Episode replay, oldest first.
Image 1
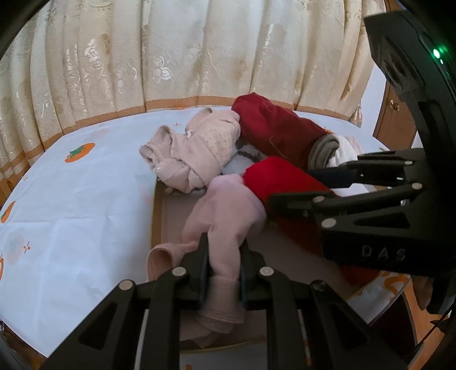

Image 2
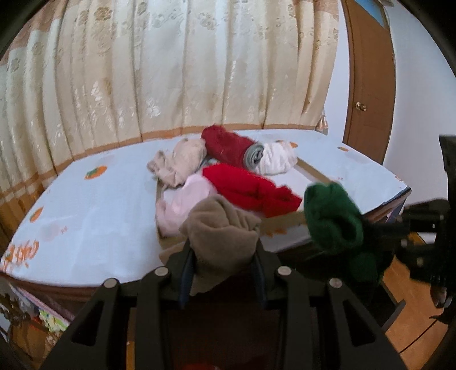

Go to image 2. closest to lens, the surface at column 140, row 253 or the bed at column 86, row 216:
surface at column 140, row 253
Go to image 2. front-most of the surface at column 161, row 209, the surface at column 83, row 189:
surface at column 161, row 209
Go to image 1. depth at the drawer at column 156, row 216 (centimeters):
14
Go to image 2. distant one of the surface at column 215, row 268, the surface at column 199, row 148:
surface at column 199, row 148
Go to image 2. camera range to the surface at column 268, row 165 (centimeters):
34
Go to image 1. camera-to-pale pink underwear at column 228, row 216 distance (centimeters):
10
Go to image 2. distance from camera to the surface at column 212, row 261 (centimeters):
9
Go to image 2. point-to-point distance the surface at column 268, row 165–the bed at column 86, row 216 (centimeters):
38
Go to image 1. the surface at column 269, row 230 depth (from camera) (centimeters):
16
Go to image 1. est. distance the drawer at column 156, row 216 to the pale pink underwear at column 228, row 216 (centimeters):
7
